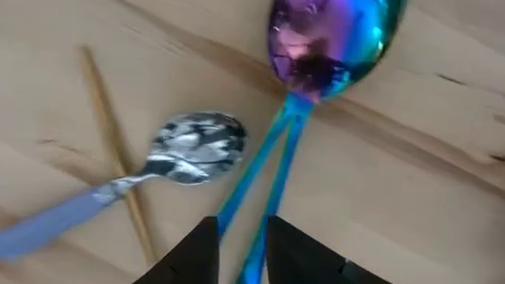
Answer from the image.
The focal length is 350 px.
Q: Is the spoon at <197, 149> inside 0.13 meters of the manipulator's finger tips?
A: yes
